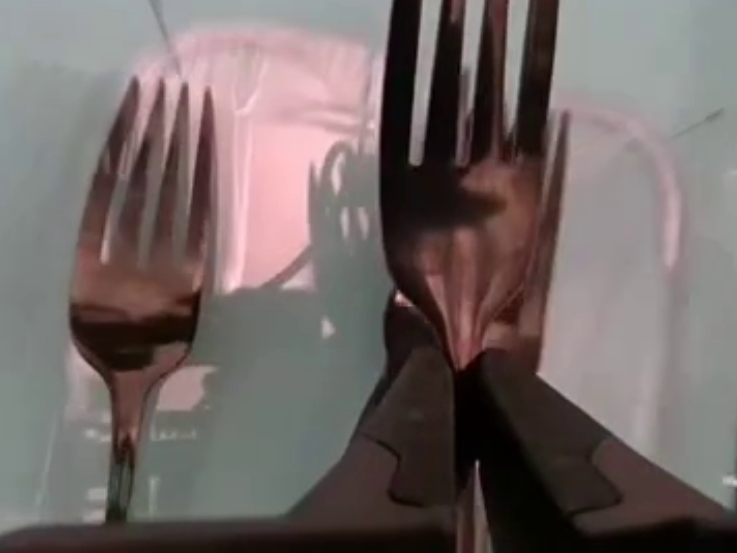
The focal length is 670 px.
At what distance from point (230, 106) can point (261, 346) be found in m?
0.058

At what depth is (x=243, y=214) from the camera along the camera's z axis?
0.163 m

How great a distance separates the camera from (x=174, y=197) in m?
0.150

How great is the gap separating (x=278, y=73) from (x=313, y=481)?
99mm

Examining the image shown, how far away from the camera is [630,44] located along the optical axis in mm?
187

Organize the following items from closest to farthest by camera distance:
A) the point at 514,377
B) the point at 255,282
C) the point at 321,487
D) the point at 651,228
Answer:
the point at 321,487, the point at 514,377, the point at 255,282, the point at 651,228

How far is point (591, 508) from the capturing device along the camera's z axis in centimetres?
6.0

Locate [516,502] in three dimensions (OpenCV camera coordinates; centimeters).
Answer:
(1.7, 2.5, 7.4)

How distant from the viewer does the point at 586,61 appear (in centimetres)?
18.3

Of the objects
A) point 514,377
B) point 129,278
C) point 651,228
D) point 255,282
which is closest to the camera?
point 514,377

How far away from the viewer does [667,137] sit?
0.185 meters

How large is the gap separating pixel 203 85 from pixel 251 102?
12 millimetres

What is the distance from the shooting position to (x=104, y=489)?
0.152m

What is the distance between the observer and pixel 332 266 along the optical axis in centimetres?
16.5

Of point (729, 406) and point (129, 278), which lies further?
point (729, 406)

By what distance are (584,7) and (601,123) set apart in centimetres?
3.3

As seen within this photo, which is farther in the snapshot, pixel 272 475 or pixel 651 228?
pixel 651 228

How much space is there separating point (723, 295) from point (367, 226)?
0.332 feet

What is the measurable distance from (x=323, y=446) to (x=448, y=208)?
78mm

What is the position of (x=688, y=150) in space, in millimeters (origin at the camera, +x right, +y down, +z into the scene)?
(90, -36, 186)

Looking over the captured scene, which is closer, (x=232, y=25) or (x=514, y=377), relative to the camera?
(x=514, y=377)

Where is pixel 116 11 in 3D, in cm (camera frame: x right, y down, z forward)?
(-6.0, -6.3, 16.3)

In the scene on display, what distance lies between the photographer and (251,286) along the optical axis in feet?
0.528
